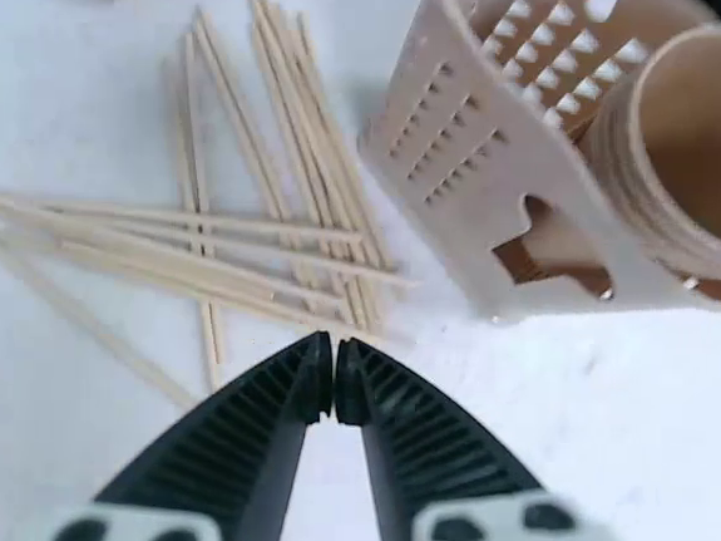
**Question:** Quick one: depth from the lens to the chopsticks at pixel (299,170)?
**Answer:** Estimated at 30.4 cm.

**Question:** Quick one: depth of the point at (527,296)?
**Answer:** Estimated at 26.6 cm.

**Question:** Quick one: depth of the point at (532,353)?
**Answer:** Estimated at 31.6 cm.

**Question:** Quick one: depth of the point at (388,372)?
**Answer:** Estimated at 11.7 cm.

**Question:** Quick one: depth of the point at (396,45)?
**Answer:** Estimated at 32.4 cm.

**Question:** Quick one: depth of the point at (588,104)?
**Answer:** Estimated at 26.9 cm.

